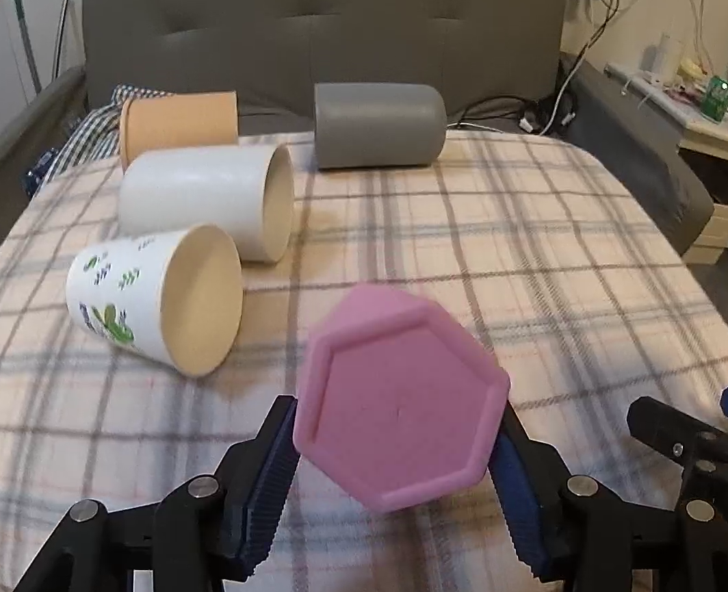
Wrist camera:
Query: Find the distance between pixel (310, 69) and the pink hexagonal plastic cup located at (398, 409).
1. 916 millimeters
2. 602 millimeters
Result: 1. 916 millimeters
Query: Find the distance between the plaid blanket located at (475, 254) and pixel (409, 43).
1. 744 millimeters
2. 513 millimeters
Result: 1. 744 millimeters
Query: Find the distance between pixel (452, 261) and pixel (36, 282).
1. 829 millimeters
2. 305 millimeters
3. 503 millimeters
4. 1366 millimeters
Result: 2. 305 millimeters
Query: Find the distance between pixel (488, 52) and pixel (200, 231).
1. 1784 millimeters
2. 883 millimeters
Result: 2. 883 millimeters
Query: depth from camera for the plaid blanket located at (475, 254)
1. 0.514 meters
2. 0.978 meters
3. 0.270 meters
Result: 3. 0.270 meters
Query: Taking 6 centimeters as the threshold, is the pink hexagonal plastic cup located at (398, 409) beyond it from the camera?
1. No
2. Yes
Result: 2. Yes
